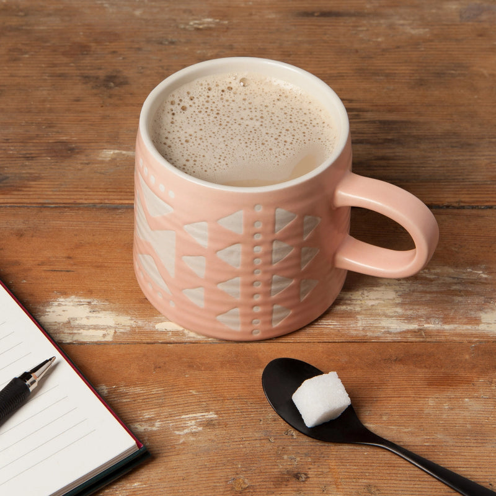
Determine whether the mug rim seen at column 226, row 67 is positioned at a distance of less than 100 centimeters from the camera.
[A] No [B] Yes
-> [B]
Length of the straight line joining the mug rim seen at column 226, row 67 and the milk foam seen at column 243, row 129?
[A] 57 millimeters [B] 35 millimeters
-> [B]
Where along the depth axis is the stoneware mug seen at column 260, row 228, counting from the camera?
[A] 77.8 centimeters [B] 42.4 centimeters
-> [B]
